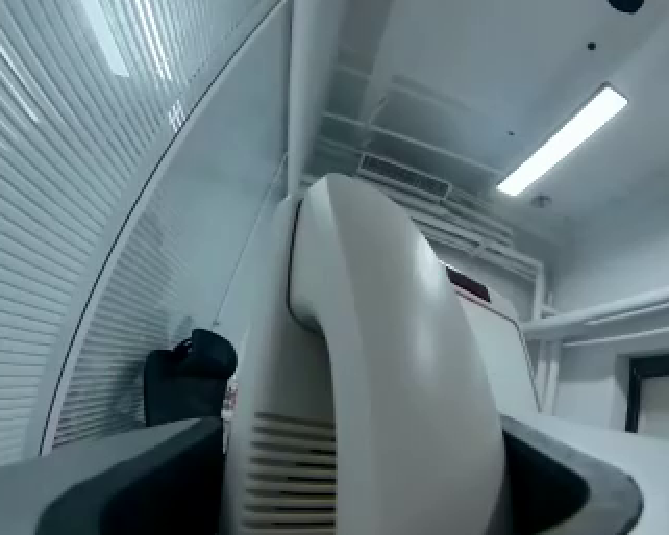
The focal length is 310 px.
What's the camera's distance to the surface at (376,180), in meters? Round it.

It's 2.79 meters away.

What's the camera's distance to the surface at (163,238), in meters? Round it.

It's 0.85 meters away.

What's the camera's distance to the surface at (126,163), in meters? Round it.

It's 0.57 meters away.

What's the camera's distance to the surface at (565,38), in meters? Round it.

It's 1.46 meters away.

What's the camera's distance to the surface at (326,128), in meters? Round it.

It's 2.93 meters away.

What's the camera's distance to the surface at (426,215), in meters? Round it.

It's 2.93 meters away.

